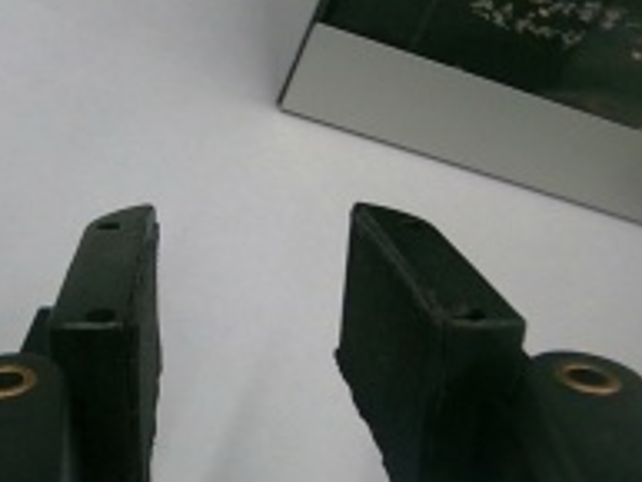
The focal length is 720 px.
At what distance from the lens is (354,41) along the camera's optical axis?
0.714 ft

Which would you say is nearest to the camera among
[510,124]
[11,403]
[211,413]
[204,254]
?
[11,403]

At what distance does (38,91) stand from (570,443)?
0.175 meters

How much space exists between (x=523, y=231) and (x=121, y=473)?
186mm

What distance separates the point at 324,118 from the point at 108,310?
163 mm

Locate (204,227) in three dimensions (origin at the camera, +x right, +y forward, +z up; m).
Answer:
(-0.032, 0.192, 0.003)

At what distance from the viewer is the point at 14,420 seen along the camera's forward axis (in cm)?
6.7

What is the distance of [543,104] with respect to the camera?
23.7 centimetres

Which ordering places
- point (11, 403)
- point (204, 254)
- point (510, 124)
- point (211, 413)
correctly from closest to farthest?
point (11, 403) → point (211, 413) → point (204, 254) → point (510, 124)

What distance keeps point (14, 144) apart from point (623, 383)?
15.9 cm

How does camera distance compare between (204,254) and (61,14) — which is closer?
(204,254)

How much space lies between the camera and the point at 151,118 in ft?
0.683

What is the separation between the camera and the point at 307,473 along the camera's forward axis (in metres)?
0.162

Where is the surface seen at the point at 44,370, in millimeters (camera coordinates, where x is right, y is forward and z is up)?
(-30, 75, -14)

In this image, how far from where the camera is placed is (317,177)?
0.723 ft

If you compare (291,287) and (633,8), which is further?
(633,8)

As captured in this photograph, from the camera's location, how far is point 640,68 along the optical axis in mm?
233

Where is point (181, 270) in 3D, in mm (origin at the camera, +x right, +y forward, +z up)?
(-36, 181, -8)

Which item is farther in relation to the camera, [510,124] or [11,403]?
[510,124]

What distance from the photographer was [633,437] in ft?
0.231

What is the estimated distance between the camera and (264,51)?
246mm

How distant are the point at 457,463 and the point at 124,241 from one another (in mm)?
52

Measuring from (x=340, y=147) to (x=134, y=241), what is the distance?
140mm
